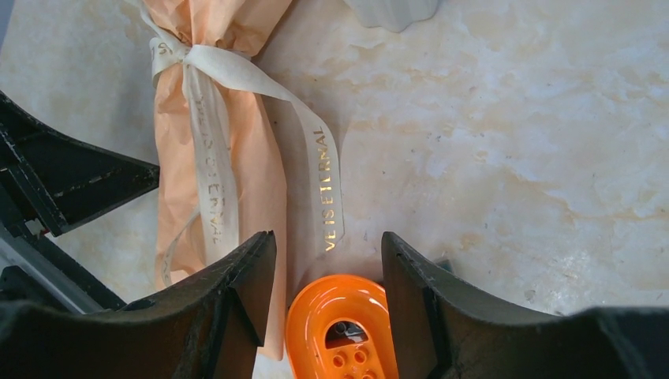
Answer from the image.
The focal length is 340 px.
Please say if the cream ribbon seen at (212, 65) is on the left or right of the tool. left
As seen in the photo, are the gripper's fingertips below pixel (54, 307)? no
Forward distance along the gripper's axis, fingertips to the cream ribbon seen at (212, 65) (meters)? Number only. 0.119
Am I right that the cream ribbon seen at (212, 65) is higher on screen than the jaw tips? yes
